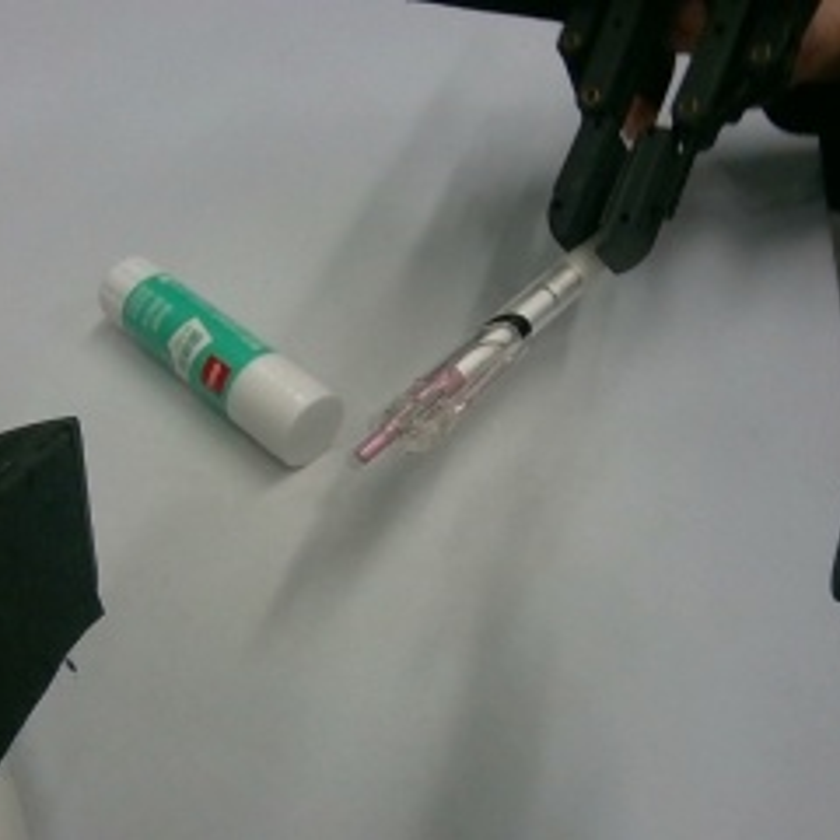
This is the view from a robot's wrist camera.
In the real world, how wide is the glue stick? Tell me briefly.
roughly 25 mm

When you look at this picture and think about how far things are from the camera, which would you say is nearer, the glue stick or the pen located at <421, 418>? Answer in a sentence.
The pen is closer to the camera.

